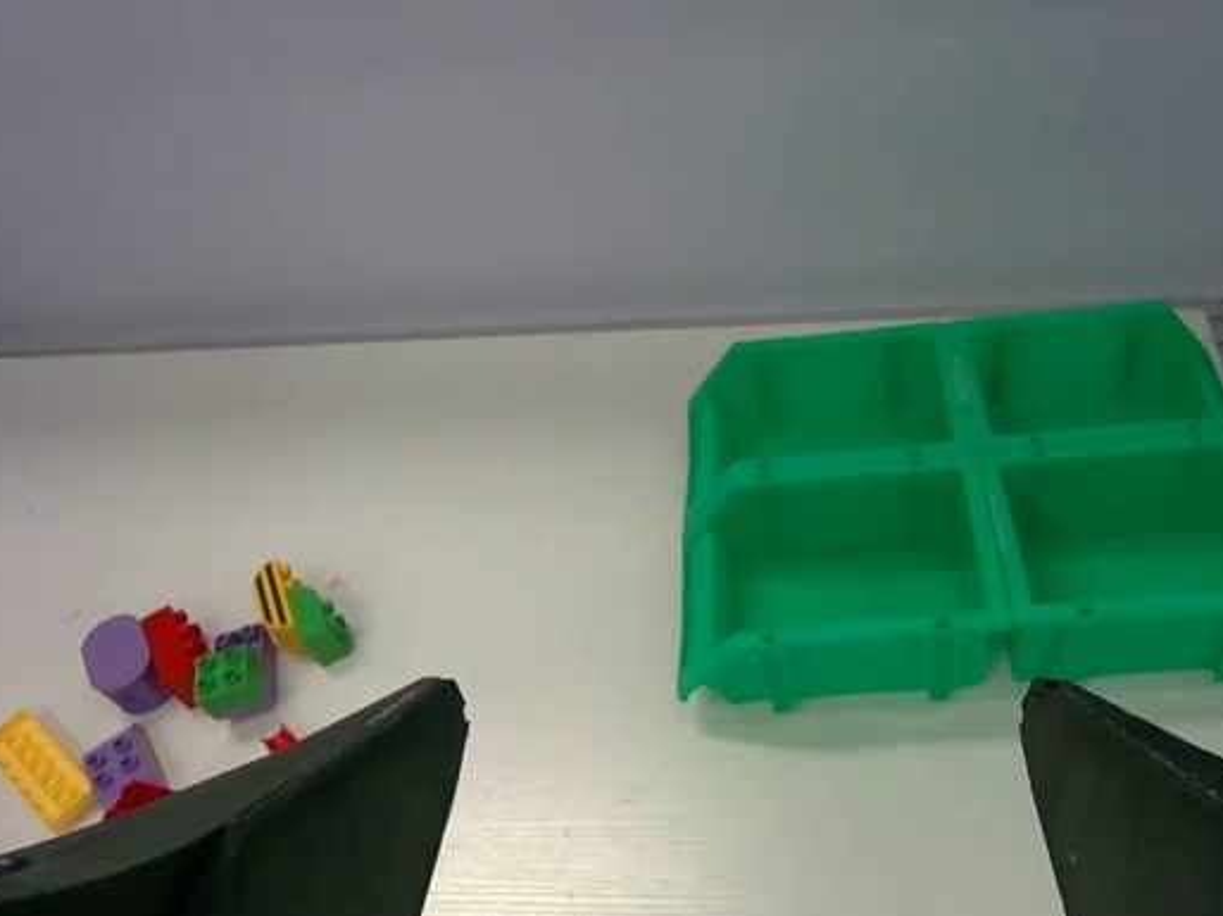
> Set the gripper width for the green square brick at [229, 676]: how wide is it?
Around 3.7 cm across.
> For this image, determine the depth of the red lego at [177, 641].
Approximately 58.4 cm.
